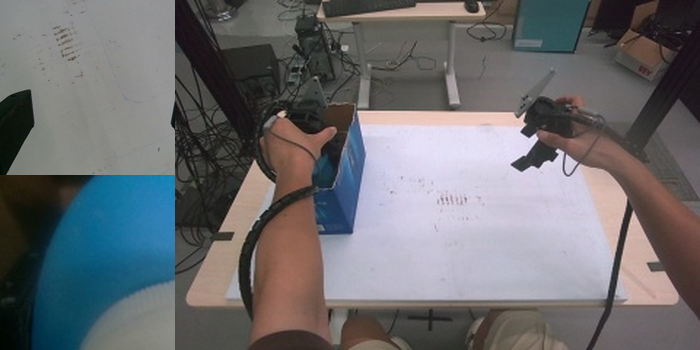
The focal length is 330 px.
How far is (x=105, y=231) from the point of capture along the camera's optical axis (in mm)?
68

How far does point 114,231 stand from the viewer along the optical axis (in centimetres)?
6.7

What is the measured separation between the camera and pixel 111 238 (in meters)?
0.07

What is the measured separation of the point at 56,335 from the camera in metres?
0.07

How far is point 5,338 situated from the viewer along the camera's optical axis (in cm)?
8.1

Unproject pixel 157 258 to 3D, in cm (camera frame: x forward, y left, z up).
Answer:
(6.6, -1.4, 0.1)

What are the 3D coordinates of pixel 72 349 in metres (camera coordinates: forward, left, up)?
(0.074, 0.003, -0.019)

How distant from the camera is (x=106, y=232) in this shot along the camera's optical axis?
0.222 ft

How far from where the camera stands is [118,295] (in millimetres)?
68

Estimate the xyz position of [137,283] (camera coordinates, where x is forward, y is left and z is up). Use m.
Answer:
(0.067, -0.010, -0.004)

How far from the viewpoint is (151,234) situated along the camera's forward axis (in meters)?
0.07

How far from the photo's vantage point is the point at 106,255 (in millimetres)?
68
